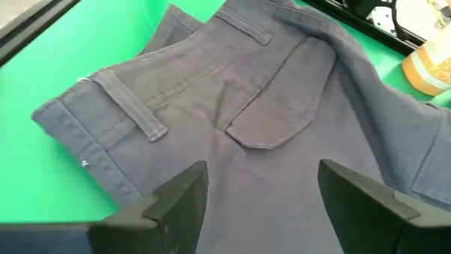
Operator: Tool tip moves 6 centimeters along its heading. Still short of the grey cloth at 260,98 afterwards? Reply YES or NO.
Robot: YES
